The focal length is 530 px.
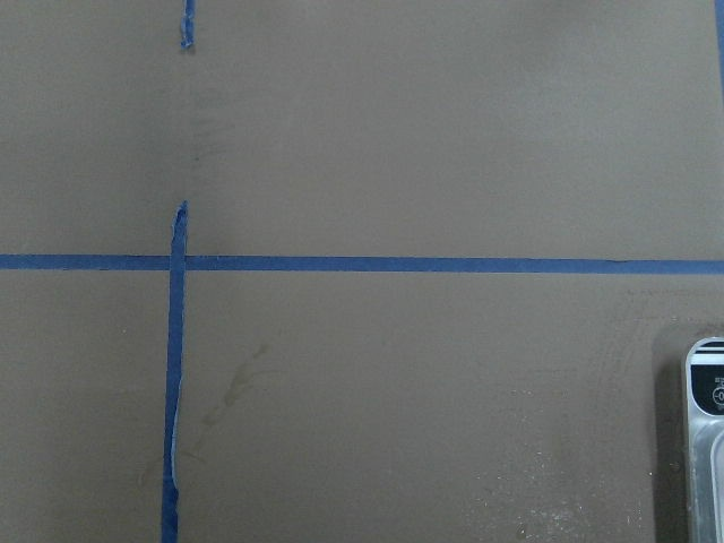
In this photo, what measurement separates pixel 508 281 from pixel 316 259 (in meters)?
0.14

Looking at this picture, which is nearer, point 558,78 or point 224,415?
point 224,415

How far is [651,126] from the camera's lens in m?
0.39

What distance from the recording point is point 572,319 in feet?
1.21

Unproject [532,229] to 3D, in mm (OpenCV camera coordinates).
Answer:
(120, -32, 373)

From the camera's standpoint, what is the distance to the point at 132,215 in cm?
35.2

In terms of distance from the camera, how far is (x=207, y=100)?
0.36 m

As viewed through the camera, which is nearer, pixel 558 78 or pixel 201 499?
pixel 201 499

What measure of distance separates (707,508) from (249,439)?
295 mm

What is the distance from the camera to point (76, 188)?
0.35 metres

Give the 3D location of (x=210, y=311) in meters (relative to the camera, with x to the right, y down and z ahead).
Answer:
(-0.101, 0.025, 0.350)

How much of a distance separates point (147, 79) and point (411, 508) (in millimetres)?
340

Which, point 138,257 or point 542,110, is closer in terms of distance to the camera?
point 138,257

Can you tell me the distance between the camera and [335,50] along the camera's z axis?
0.38 metres

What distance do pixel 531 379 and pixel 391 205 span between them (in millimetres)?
154

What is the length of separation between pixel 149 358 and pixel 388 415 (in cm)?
16.1

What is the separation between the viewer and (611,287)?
1.222 feet

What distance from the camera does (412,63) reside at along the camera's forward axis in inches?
14.89

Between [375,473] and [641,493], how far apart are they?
7.26 inches

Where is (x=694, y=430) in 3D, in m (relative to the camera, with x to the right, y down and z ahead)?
(0.219, 0.103, 0.347)

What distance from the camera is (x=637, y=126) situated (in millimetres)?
387
